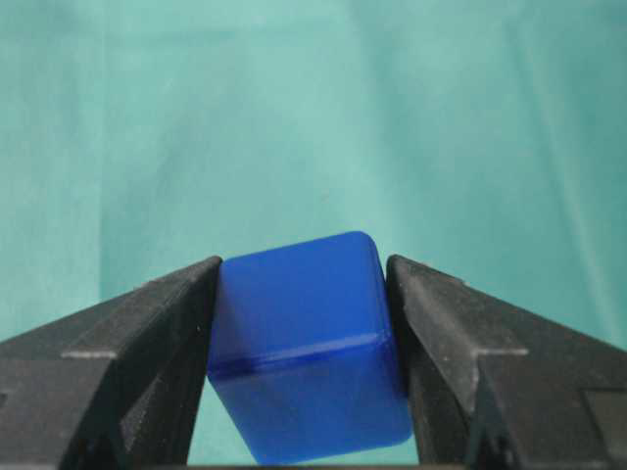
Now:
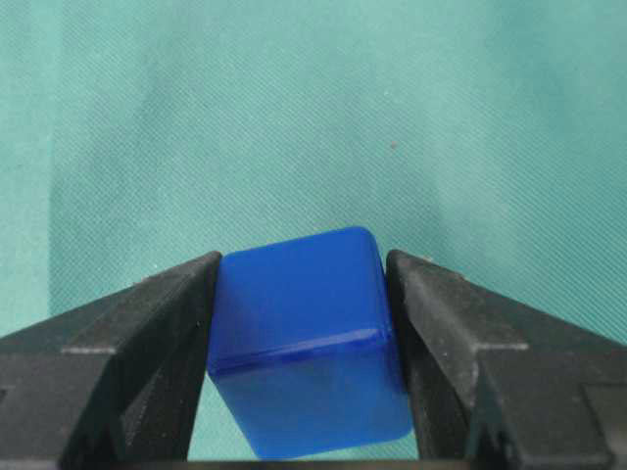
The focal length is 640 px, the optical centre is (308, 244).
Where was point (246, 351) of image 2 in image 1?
moved
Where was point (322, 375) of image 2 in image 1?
moved
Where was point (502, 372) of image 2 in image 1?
on the gripper
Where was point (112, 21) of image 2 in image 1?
[139, 111]
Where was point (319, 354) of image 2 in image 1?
moved
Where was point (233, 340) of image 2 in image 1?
moved
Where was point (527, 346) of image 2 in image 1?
on the gripper
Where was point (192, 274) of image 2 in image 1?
on the gripper
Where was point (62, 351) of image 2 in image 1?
on the gripper
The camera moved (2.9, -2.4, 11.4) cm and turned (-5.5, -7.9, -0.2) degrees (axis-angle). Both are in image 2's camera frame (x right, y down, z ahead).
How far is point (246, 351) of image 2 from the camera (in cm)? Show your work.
Match in image 1: it moved, so can't triangulate
Estimated depth ≈ 12.7 cm
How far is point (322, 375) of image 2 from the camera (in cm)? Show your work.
Match in image 1: it moved, so can't triangulate
Estimated depth ≈ 13.0 cm
